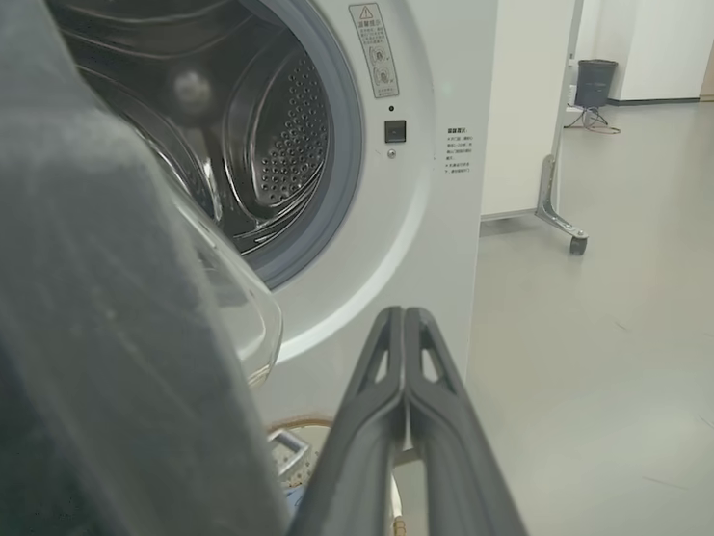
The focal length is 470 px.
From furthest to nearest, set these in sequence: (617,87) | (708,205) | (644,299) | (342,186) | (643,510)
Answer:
(617,87) > (708,205) > (644,299) > (643,510) > (342,186)

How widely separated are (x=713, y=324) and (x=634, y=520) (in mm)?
581

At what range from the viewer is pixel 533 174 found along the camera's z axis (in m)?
1.311

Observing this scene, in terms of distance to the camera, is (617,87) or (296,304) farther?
(617,87)

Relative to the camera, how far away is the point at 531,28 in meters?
1.116

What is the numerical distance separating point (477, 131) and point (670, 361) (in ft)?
2.276

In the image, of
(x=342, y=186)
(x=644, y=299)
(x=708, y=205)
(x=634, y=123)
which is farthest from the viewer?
(x=634, y=123)

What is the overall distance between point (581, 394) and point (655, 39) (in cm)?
318.6

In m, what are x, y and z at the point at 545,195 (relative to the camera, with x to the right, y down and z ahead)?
(0.551, -0.212, 1.343)

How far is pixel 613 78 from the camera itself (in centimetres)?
313.0

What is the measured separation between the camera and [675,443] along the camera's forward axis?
0.689 metres

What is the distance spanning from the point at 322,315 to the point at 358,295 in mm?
47

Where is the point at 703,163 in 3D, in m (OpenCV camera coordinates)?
(1.558, -0.471, 1.983)

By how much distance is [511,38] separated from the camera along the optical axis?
111.3 cm

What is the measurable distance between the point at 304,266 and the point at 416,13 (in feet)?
0.878

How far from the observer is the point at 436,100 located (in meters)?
0.447

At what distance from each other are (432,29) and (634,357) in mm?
758

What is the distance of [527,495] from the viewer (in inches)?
24.72

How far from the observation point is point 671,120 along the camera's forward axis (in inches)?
110.53

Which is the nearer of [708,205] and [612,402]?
[612,402]

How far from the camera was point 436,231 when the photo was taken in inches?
20.20

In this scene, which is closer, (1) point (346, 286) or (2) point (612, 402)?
(1) point (346, 286)

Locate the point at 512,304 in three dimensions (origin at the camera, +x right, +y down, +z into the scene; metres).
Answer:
(0.346, 0.081, 1.034)
